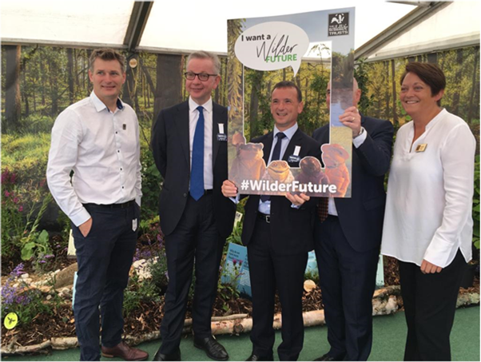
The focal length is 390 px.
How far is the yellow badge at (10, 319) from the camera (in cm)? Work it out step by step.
Edge pixels: (11, 312), (11, 329)
Actual span: about 15.0 cm
Span in pixels = 329 - 312 = 17 px
Distance = focal length * actual span / span in pixels = 390 * 15.0 / 17 = 344.1 cm
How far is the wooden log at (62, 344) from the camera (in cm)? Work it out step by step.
Edge pixels: (50, 344), (77, 342)
Actual span: about 22.8 cm
Span in pixels = sqrt((77 - 50)^2 + (344 - 342)^2) = 27 px
Distance = focal length * actual span / span in pixels = 390 * 22.8 / 27 = 329.3 cm
